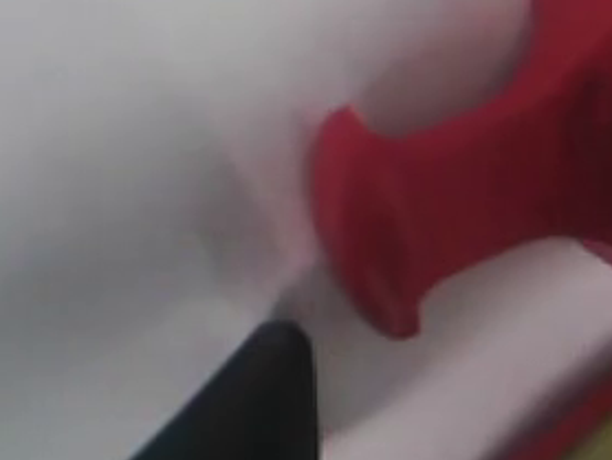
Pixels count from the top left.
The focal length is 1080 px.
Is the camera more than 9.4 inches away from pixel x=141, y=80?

No

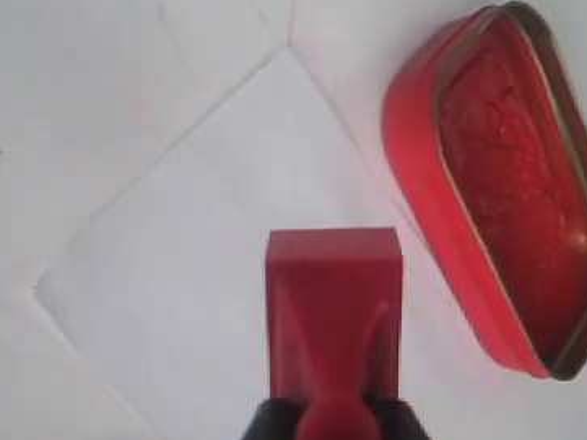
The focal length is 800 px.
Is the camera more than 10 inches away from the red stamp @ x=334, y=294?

No

